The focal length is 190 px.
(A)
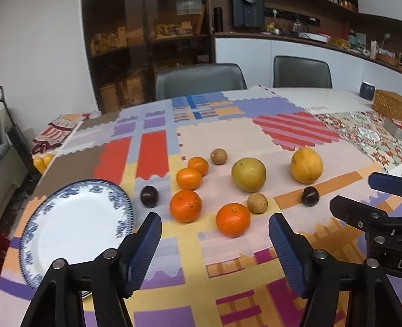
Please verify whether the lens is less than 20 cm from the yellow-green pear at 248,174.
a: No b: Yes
a
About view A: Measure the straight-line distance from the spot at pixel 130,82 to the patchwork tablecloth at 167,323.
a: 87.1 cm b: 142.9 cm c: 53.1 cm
b
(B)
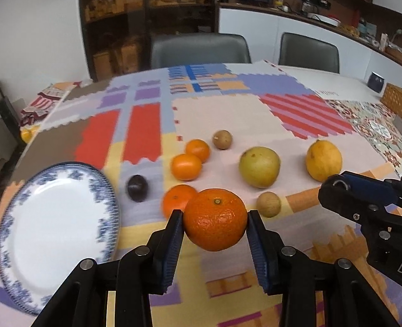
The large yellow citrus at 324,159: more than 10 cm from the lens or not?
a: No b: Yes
b
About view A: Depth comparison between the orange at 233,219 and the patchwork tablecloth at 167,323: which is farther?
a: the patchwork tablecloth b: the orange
b
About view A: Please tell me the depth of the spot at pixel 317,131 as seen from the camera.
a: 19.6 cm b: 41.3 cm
b
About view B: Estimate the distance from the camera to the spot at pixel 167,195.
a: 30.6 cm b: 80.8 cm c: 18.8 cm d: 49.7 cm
c
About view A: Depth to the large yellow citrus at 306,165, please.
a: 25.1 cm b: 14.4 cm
a
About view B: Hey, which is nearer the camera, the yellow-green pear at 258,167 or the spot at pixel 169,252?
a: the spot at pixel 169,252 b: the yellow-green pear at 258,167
a
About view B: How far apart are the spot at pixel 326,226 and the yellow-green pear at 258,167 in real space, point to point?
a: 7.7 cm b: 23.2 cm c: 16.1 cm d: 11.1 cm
d
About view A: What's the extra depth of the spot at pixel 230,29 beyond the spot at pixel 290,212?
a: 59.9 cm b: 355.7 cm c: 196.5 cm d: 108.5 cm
d
